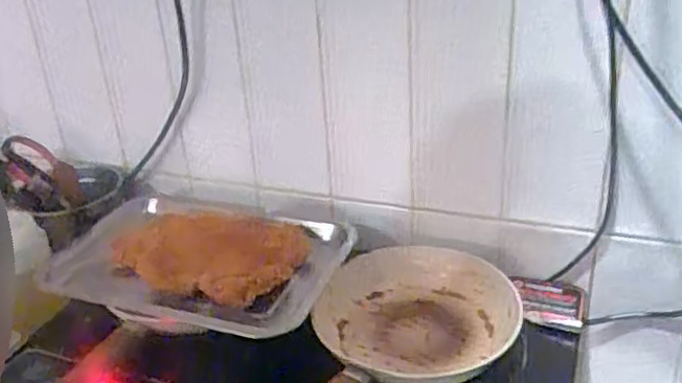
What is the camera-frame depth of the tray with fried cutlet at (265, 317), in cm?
76.1
